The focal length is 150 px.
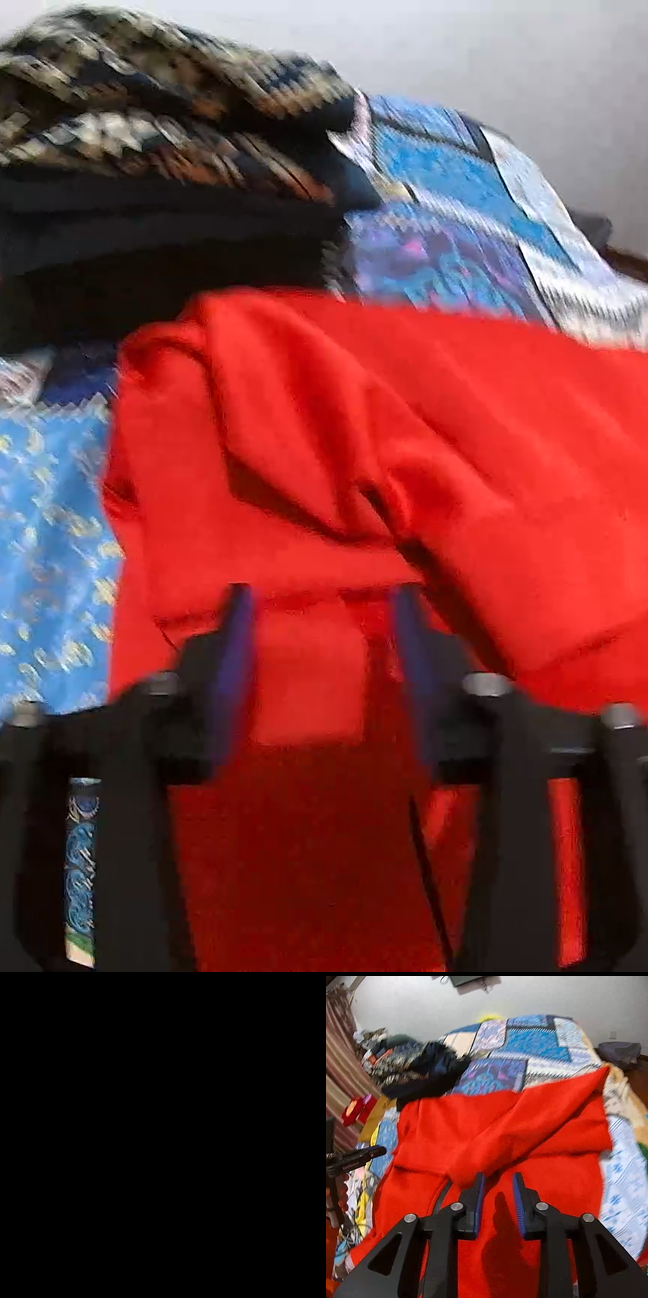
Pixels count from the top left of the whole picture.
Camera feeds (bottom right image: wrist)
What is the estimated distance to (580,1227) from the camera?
0.06m

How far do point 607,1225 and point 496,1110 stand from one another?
22.7 centimetres

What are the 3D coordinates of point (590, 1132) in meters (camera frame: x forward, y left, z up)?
(0.139, -0.113, 0.005)

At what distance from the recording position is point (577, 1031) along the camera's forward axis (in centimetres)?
47.8

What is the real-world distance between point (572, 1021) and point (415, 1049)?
0.72m

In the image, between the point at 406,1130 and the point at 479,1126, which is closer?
the point at 479,1126

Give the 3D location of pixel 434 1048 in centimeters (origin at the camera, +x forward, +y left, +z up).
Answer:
(37.3, 15.4, 25.6)

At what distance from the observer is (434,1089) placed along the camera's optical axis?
1.381 feet

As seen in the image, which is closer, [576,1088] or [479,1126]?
[576,1088]

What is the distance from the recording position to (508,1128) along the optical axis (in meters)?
0.16

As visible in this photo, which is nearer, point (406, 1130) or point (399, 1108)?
point (406, 1130)

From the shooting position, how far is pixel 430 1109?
320 mm

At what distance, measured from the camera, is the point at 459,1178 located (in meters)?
0.17

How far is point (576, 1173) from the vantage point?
0.440 ft

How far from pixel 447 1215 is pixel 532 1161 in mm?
118

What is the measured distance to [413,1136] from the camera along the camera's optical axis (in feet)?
0.97

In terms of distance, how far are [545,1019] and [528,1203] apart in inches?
31.73
